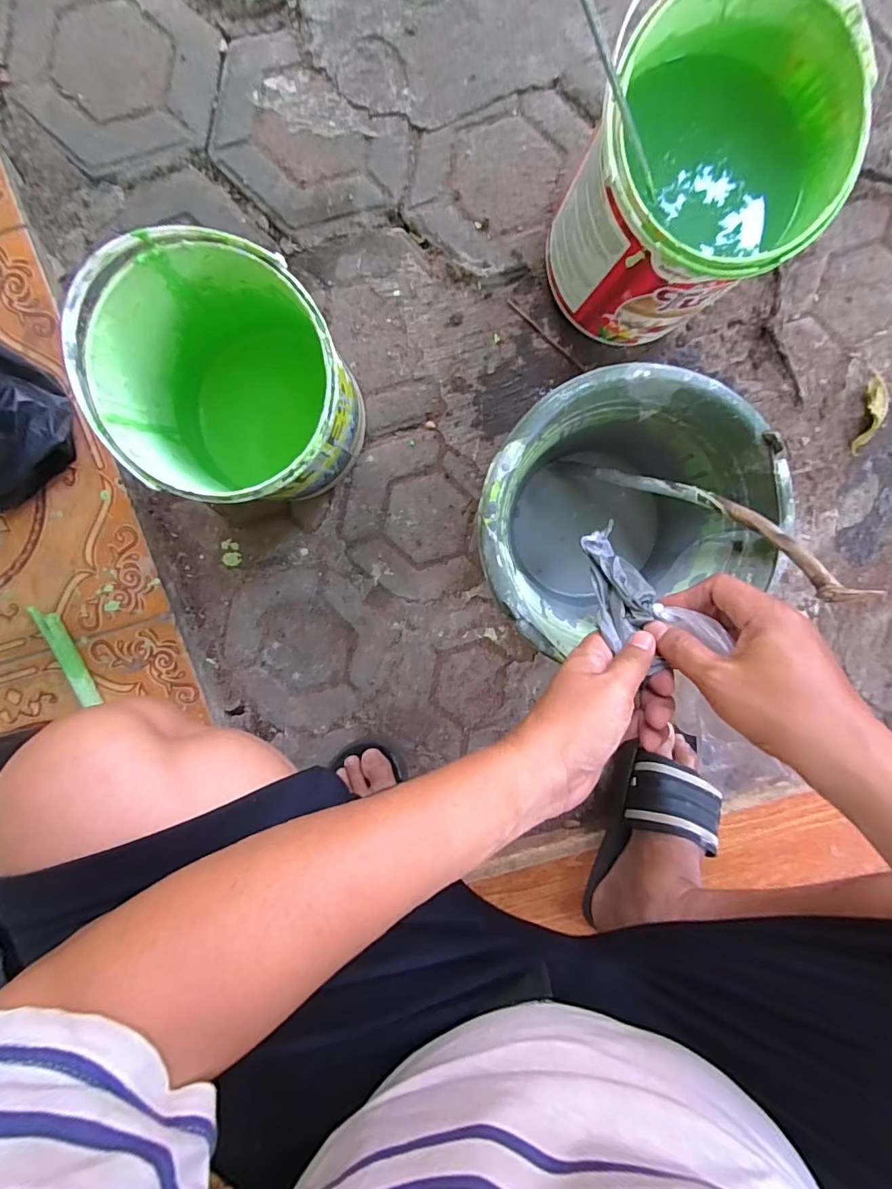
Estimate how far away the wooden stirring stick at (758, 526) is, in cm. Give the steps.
Edge pixels: (610, 468), (858, 600)
True size ~ 24.3 cm
Size in the image = sqrt((858 - 610)**2 + (600 - 468)**2) = 281 px
Focal length ~ 500 px
Distance from the camera = focal length * true size / size in the image = 500 * 24.3 / 281 = 43.2 cm
